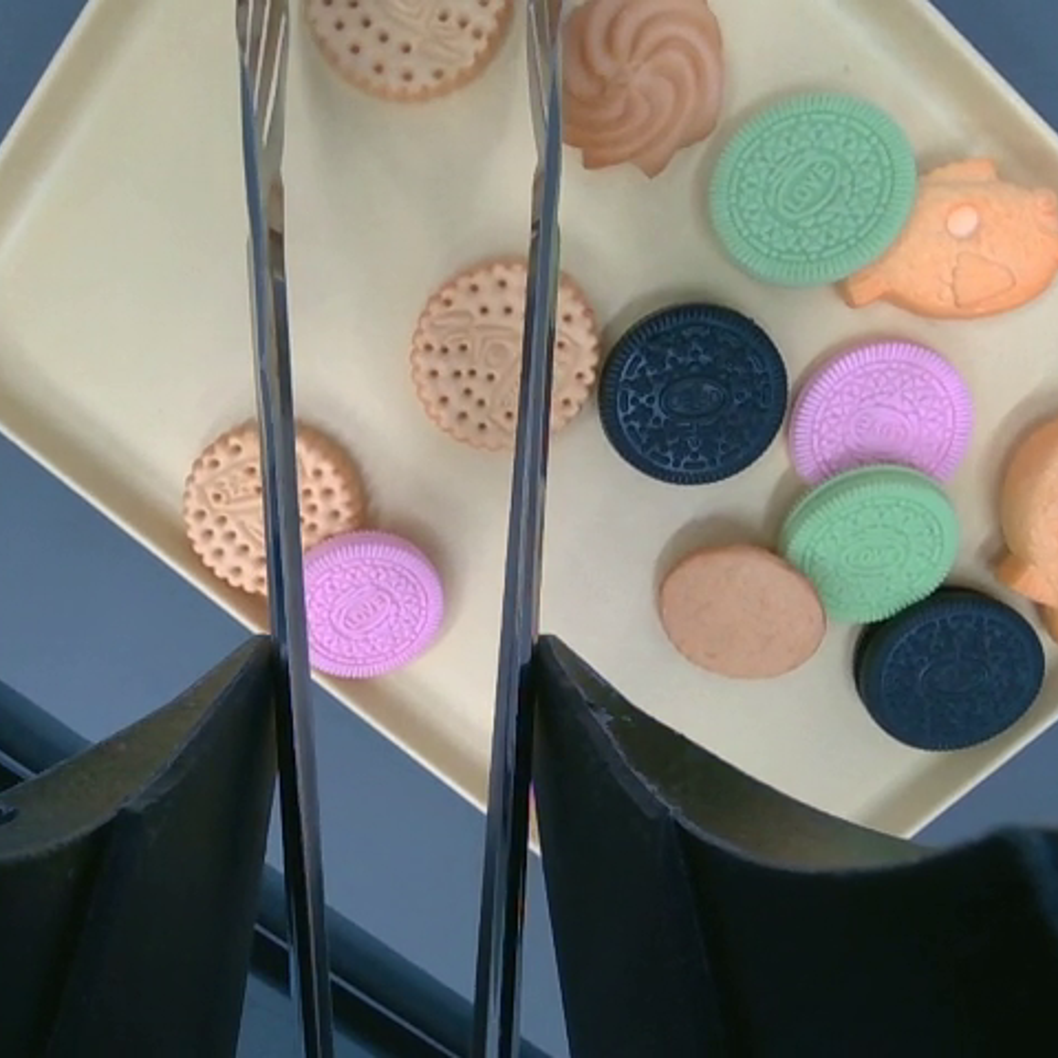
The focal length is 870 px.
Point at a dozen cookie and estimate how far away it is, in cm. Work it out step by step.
Pixel: (693, 393)
Edge pixels: (598, 394), (785, 394)
Span in the image = 785 − 598 = 187 px
Physical span ≈ 4.6 cm
Depth = focal length × physical span / span in the image = 870 × 4.6 / 187 = 21.4 cm
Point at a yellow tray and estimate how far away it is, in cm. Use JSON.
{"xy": [95, 243], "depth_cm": 22.7}
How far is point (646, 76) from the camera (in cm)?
19.4
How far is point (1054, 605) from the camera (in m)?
0.22
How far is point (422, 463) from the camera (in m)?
0.24
